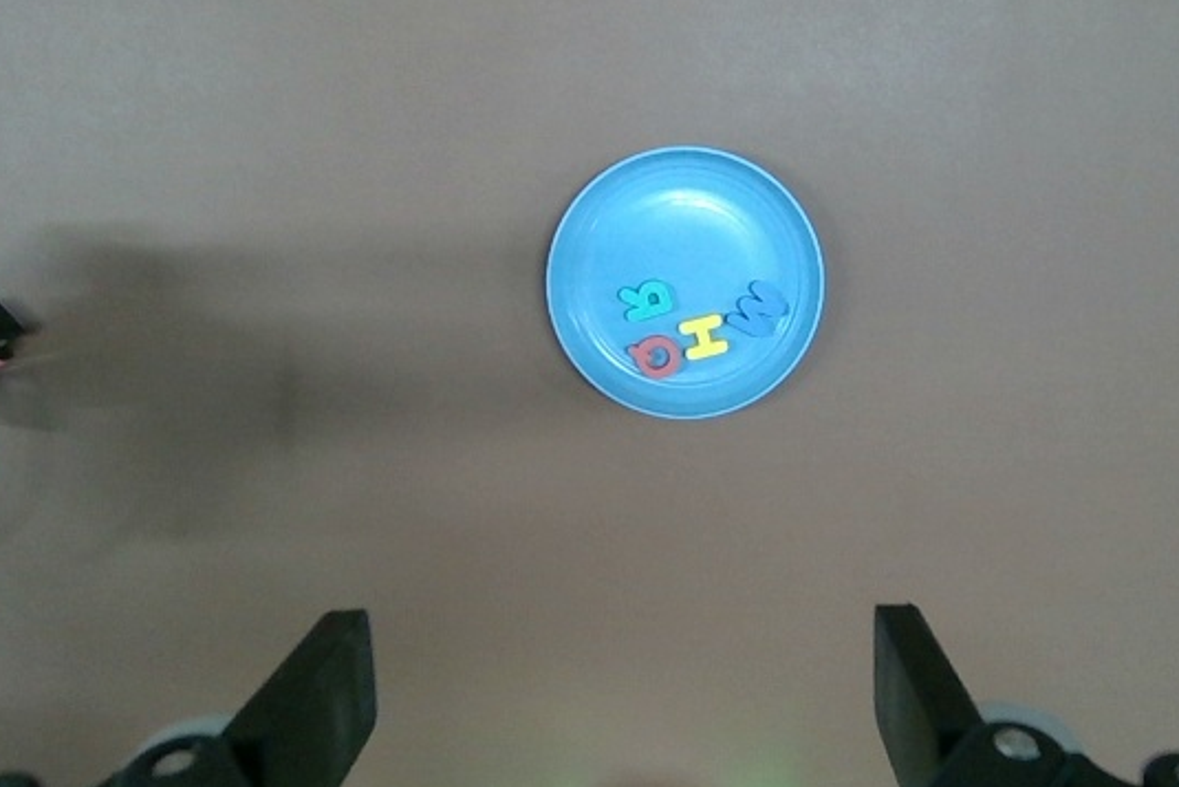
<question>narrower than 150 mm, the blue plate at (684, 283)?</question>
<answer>No</answer>
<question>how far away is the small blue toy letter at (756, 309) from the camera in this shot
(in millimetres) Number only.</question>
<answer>625</answer>
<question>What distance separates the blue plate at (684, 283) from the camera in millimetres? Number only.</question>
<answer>626</answer>
